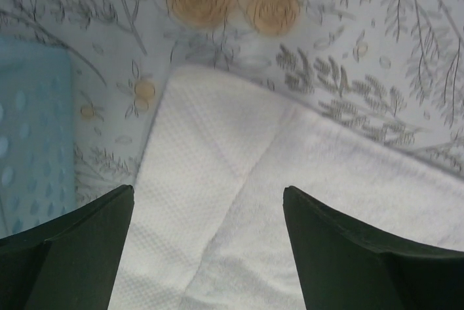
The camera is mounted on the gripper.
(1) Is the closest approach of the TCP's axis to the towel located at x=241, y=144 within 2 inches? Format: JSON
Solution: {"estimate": true}
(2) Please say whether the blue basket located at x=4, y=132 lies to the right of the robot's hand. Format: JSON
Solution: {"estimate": false}
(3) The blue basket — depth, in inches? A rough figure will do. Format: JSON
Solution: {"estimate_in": 5}
